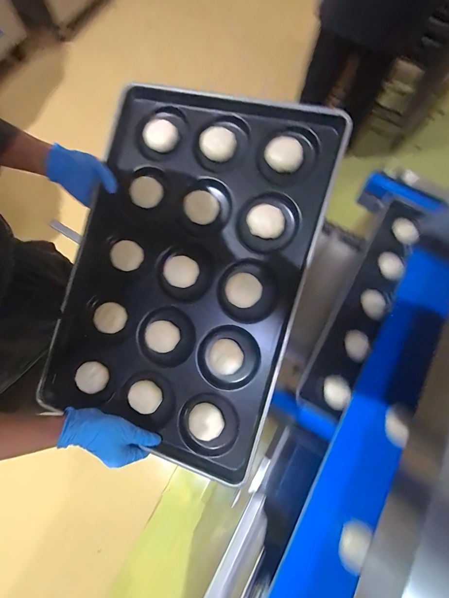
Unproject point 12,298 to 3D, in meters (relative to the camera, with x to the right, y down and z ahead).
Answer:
(-0.316, -0.001, 0.405)

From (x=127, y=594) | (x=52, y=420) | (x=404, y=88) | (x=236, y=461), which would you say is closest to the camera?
(x=52, y=420)

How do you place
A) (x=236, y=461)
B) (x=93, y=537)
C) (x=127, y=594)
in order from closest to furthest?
(x=236, y=461)
(x=127, y=594)
(x=93, y=537)

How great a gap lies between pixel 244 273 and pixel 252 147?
0.220m

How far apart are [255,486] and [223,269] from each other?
0.483 metres

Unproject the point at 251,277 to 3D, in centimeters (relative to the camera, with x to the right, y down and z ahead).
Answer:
(4.5, -3.6, 44.9)

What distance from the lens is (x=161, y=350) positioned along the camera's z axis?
47.4 cm

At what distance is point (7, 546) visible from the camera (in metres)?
1.168

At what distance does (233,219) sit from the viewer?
0.465 m

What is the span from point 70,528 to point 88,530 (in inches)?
3.24

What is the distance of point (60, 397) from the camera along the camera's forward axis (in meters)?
0.527

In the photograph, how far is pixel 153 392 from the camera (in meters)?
0.476

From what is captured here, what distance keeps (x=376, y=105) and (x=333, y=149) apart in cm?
177.3

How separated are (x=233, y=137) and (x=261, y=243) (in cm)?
19.4

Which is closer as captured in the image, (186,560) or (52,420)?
(52,420)

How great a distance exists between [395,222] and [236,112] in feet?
1.743

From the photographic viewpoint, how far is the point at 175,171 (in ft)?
1.602

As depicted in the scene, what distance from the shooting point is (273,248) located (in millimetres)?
449

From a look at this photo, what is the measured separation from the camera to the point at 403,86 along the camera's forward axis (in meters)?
1.771

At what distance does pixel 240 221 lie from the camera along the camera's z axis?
0.461 metres

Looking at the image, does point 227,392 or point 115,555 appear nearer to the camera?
point 227,392

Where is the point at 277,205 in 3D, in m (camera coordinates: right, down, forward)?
(0.088, -0.155, 0.447)

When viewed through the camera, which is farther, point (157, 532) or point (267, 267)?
point (157, 532)
